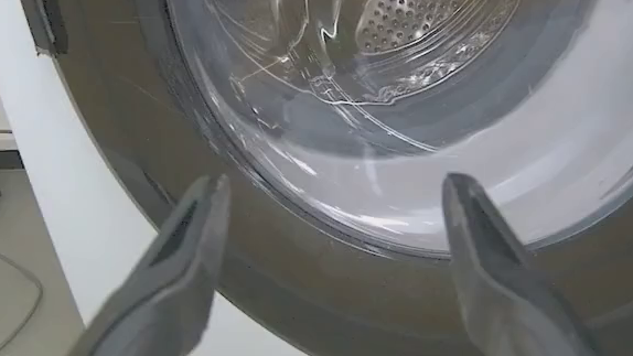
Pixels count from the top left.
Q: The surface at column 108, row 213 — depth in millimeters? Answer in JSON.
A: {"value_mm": 501}
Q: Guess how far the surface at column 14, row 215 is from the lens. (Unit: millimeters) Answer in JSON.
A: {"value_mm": 978}
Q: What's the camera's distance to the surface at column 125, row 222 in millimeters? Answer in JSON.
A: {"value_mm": 507}
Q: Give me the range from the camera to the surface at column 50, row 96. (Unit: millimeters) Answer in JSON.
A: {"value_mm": 431}
